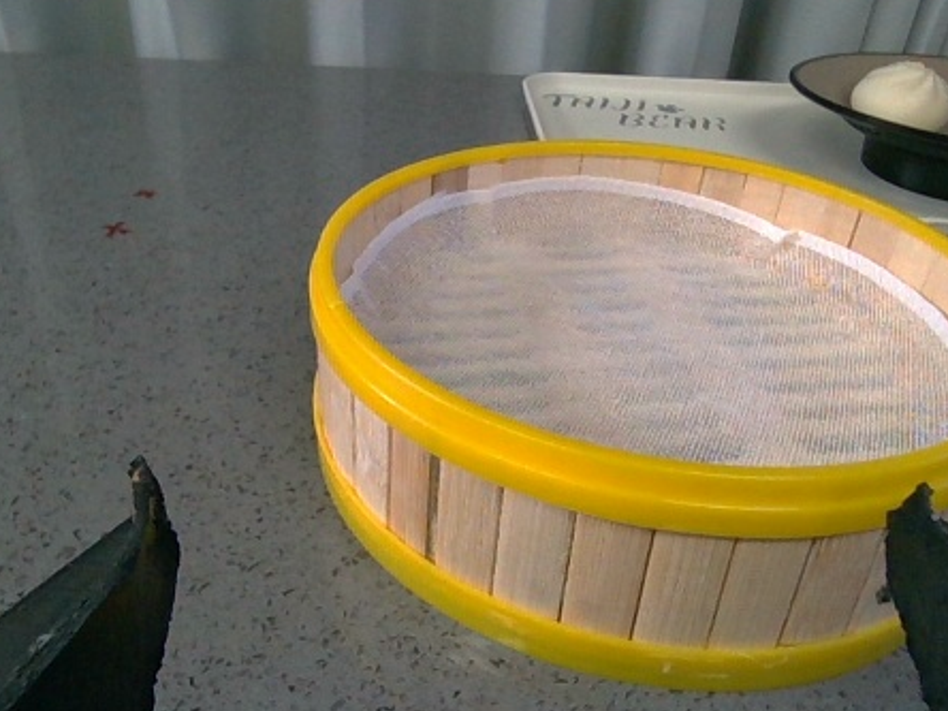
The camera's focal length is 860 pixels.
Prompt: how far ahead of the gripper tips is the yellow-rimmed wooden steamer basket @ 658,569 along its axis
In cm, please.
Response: About 6.3 cm.

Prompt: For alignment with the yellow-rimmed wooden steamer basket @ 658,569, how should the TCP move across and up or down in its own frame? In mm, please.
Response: 38 mm right; 66 mm down.

